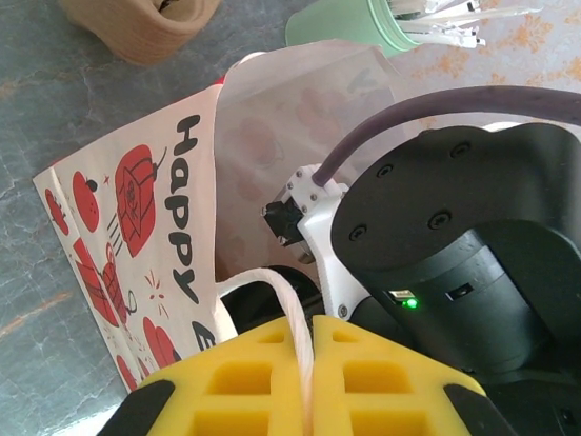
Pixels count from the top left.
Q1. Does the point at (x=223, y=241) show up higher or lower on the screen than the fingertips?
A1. higher

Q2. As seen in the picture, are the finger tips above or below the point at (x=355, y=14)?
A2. below

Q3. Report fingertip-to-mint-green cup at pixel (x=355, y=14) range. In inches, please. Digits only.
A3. 18

